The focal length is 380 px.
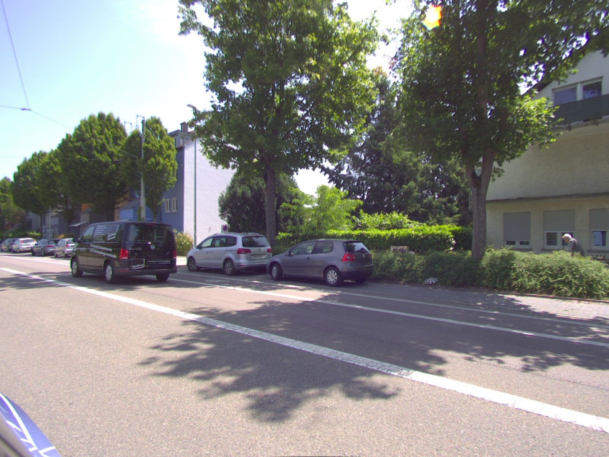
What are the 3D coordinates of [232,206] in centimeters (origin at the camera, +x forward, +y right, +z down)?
(2453, -458, -133)

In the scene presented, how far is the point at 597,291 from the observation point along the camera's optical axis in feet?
29.8

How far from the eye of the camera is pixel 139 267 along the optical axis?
10568 millimetres

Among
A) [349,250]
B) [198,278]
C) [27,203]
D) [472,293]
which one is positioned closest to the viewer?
[472,293]

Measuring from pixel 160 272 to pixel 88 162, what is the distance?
101 ft

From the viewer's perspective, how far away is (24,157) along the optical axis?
5313cm

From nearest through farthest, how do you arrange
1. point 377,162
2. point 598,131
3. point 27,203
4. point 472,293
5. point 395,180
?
point 472,293, point 598,131, point 377,162, point 395,180, point 27,203

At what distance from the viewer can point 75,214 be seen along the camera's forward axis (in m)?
51.6

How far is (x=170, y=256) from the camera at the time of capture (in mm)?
11204

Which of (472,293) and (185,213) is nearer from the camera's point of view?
(472,293)

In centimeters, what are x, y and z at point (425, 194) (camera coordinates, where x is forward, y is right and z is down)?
(3679, 1187, -328)

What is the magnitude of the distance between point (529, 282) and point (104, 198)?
123ft

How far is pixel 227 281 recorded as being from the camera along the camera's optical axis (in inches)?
523

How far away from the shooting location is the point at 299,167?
1768 cm

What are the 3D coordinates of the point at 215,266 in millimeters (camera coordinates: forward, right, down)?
(16049, -3707, 1554)

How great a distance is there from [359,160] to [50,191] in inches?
1386

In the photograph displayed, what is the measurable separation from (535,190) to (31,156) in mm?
60303

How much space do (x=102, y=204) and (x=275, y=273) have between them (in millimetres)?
32514

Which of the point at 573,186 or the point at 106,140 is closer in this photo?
the point at 573,186

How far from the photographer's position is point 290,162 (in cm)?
1790

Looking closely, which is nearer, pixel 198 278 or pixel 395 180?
pixel 198 278

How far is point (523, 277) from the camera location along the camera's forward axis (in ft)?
33.4

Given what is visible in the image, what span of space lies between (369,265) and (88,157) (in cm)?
3382
